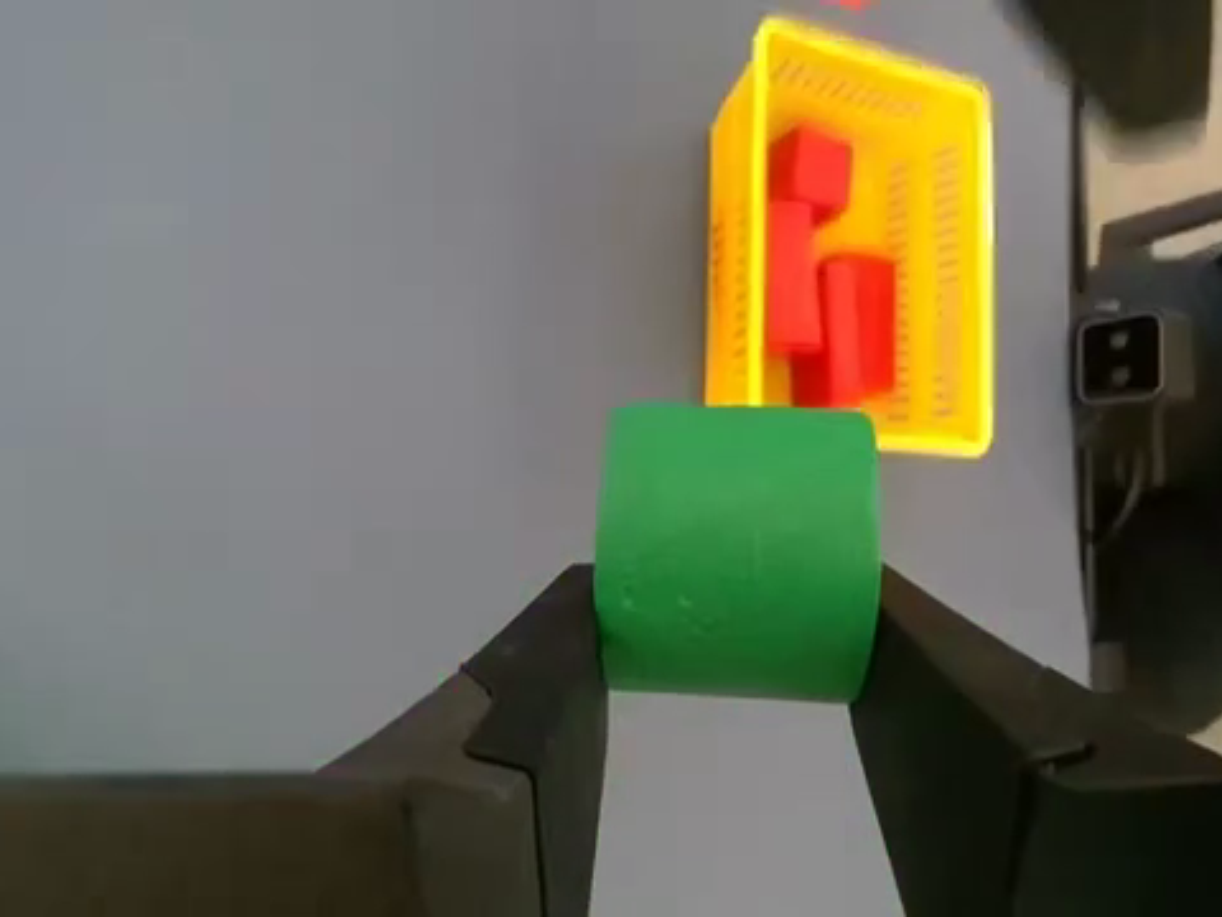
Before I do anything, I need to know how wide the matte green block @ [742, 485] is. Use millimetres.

32 millimetres.

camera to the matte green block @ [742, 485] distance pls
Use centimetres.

9.6 centimetres.

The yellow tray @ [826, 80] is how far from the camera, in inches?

12.6 inches.

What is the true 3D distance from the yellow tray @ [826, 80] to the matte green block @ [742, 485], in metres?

0.279 metres.

